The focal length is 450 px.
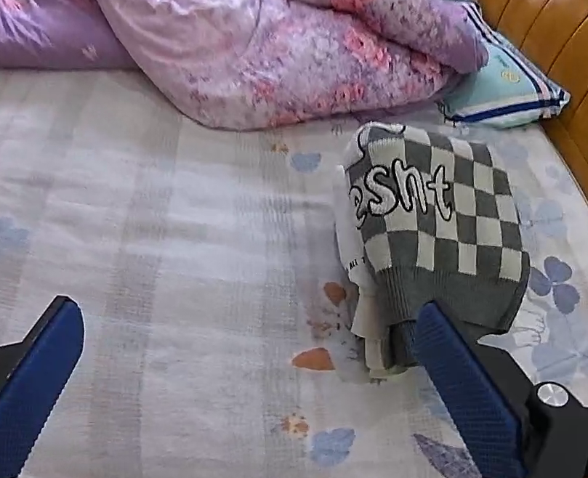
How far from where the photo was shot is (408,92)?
0.968 metres

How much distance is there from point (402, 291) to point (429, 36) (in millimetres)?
668

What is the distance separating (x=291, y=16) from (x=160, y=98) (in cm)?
35.4

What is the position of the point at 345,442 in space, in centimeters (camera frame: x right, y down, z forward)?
(7.1, 26.2, 53.3)

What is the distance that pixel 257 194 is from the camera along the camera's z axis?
75.7cm

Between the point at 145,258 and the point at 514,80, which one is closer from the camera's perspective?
the point at 145,258

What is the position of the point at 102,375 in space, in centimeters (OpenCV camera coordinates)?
(-23.1, 17.6, 50.5)

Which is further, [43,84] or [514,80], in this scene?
[514,80]

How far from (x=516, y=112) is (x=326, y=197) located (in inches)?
26.32

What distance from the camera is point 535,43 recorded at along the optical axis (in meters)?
1.210

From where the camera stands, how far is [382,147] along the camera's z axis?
574 millimetres

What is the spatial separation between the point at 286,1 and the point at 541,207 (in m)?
0.778

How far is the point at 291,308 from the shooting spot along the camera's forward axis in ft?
2.095

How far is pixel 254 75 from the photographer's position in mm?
859

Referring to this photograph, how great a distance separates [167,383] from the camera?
1.716 feet

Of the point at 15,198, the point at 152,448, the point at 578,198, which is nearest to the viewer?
the point at 152,448

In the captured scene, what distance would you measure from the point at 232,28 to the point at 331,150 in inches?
13.34

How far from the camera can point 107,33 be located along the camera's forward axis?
0.850 m

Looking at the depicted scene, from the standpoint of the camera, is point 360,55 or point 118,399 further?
point 360,55

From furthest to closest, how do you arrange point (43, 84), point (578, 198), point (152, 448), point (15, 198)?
point (578, 198) > point (43, 84) > point (15, 198) > point (152, 448)

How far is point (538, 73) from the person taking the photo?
1100 millimetres

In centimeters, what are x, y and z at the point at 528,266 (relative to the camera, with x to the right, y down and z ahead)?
(34.5, 4.8, 59.6)

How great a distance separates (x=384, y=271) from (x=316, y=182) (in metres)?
0.314
